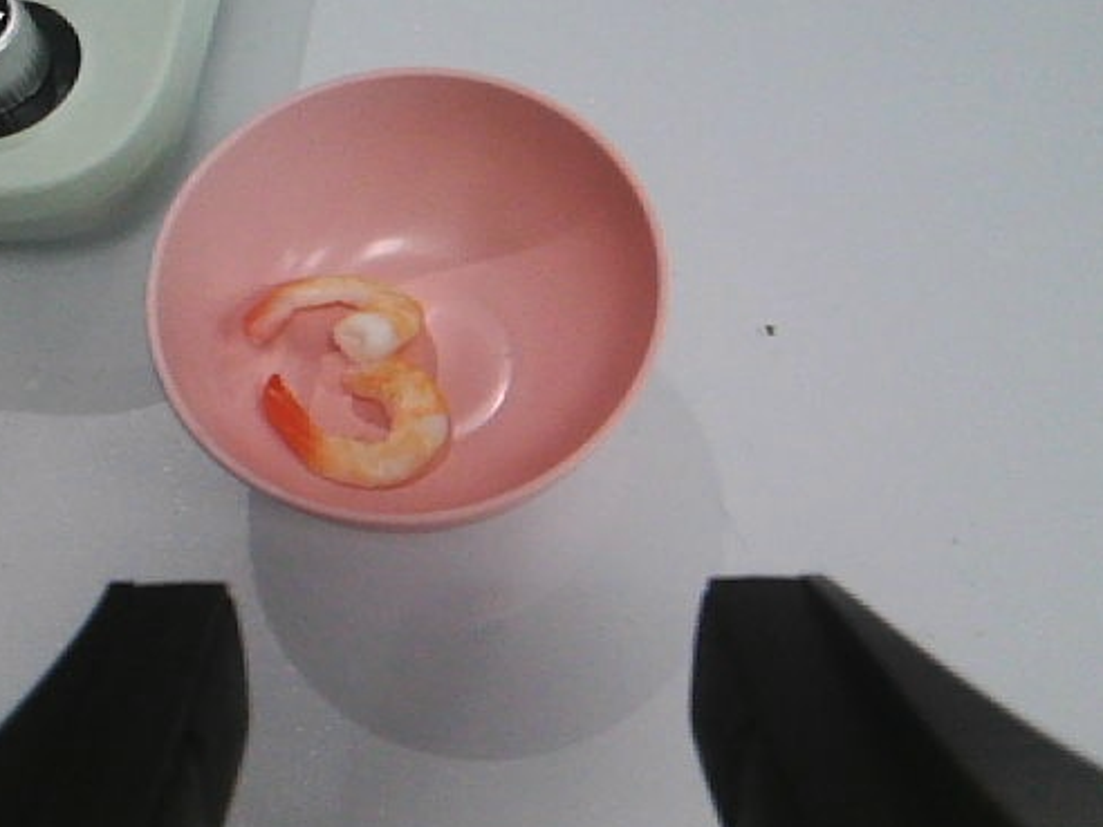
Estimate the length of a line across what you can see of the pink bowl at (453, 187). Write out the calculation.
Real span ≈ 13.3 cm
Opposite edges: (149, 299), (664, 299)
Span in the image = 664 - 149 = 515 px
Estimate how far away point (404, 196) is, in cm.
33.9
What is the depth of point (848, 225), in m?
0.354
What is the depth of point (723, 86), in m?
0.381
